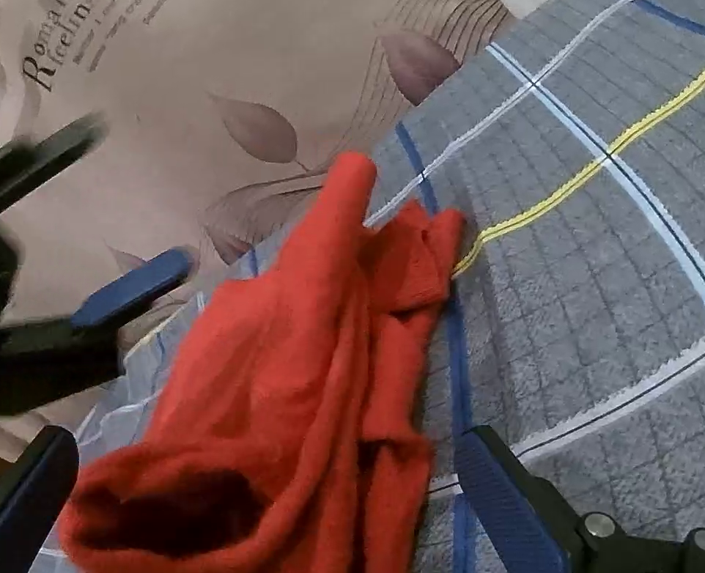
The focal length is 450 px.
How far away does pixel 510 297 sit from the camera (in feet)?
0.599

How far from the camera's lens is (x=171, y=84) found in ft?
1.115

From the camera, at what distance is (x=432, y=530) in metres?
0.138

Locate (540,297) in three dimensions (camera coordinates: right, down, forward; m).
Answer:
(0.076, 0.004, 0.170)

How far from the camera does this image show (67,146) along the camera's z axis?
119mm

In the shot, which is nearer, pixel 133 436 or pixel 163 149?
pixel 163 149

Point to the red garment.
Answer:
[284,431]

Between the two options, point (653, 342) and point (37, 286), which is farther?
point (37, 286)

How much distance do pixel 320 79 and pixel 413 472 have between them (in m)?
0.314

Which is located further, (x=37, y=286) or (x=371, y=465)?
(x=37, y=286)

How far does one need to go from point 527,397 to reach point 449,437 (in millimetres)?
34

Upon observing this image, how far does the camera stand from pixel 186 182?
16.95 inches

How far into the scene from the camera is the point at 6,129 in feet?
1.263

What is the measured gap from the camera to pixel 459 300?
208mm

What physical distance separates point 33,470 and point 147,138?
15.10 inches

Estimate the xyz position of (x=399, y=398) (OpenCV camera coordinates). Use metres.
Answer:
(0.019, 0.043, 0.172)

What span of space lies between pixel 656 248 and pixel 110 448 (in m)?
0.582

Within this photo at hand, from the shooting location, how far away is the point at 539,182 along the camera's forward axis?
212 millimetres
